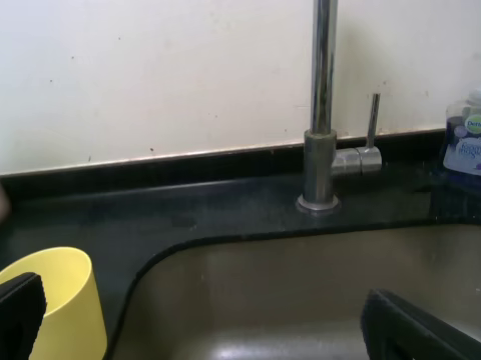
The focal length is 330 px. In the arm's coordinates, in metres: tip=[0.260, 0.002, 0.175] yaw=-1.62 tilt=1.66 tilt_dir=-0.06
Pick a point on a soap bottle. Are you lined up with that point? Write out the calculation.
Soap bottle: at (480, 130)
Going straight down, the gripper lands: below the picture
Gap right in the picture ≈ 0.296 m
Gap up in the picture ≈ 0.322 m
Picture right, in the arm's axes = (cos(yaw), sin(yaw)) = (cos(-1.62), sin(-1.62)) = (-0.049, -0.999)
Picture up, in the arm's axes = (-sin(yaw), cos(yaw)) = (0.999, -0.049)
Move = gap right × picture right + gap up × picture up = 0.296 × (-0.049, -0.999) + 0.322 × (0.999, -0.049) = (0.307, -0.311) m
Target = tip + move = (0.260, 0.002) + (0.307, -0.311) = (0.567, -0.309) m
Distance to move = √(0.307² + (-0.311)²) = 0.437 m
Lined up (within 0.02 m)? 0.437 ≥ 0.02, so no
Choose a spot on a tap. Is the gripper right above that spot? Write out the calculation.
Tap: at (319, 119)
Going straight down, the gripper lands: below the picture
Gap right in the picture ≈ 0.100 m
Gap up in the picture ≈ 0.289 m
Picture right, in the arm's axes = (cos(yaw), sin(yaw)) = (cos(-1.62), sin(-1.62)) = (-0.049, -0.999)
Picture up, in the arm's axes = (-sin(yaw), cos(yaw)) = (0.999, -0.049)
Move = gap right × picture right + gap up × picture up = 0.100 × (-0.049, -0.999) + 0.289 × (0.999, -0.049) = (0.284, -0.114) m
Target = tip + move = (0.260, 0.002) + (0.284, -0.114) = (0.544, -0.112) m
Distance to move = √(0.284² + (-0.114)²) = 0.306 m
Lined up (within 0.02 m)? 0.306 ≥ 0.02, so no
